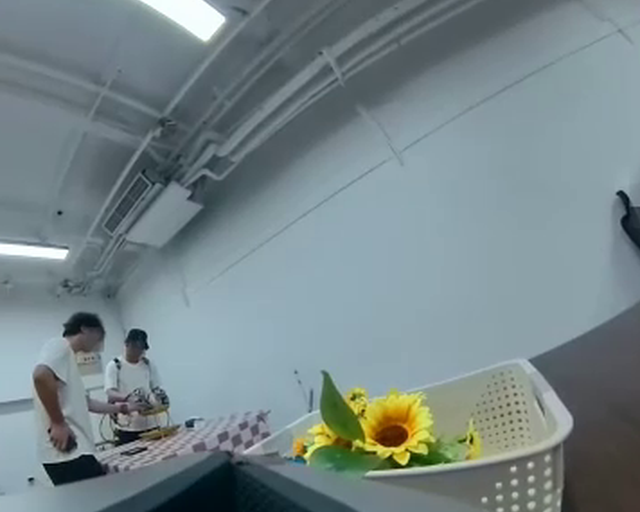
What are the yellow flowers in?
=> The yellow flowers are in a pale plastic basket with holes.
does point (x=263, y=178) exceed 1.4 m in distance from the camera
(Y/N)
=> Y
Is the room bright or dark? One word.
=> Bright
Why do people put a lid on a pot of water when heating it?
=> A lid traps heat and steam, so the water boils sooner.
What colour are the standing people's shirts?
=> White
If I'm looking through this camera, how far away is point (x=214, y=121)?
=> Approximately 2.21 m
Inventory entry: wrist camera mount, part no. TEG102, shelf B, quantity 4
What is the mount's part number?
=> The mount's part number is TEG102.
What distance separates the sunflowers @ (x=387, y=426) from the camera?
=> Approximately 0.26 m
